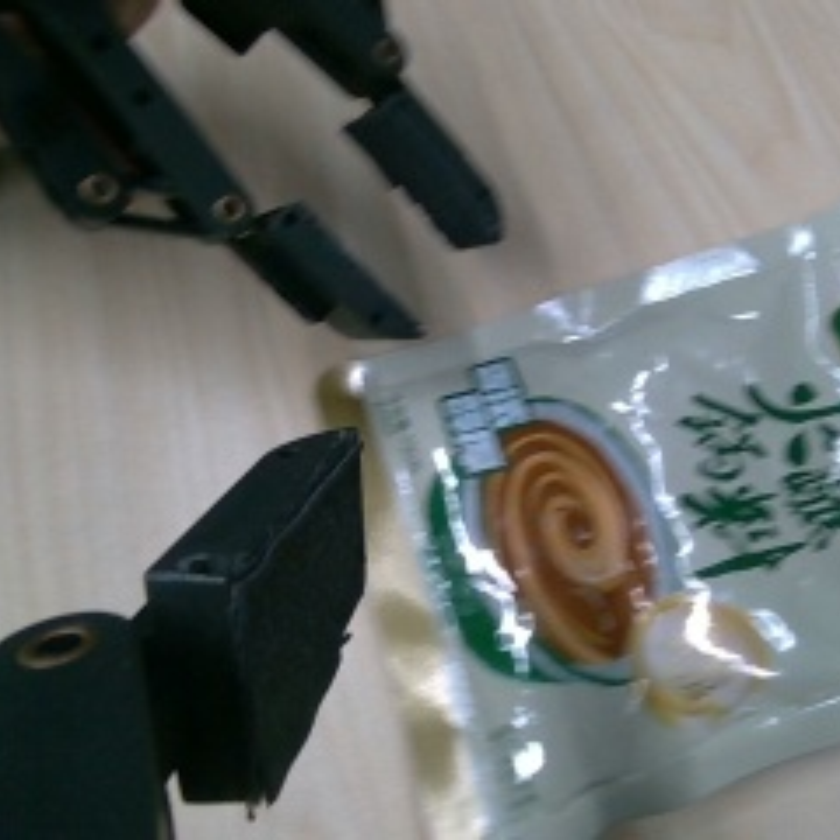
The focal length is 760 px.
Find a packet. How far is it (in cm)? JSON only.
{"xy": [631, 439], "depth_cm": 20.0}
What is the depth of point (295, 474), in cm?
8.5
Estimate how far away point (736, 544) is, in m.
0.187
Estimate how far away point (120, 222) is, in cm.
14.6
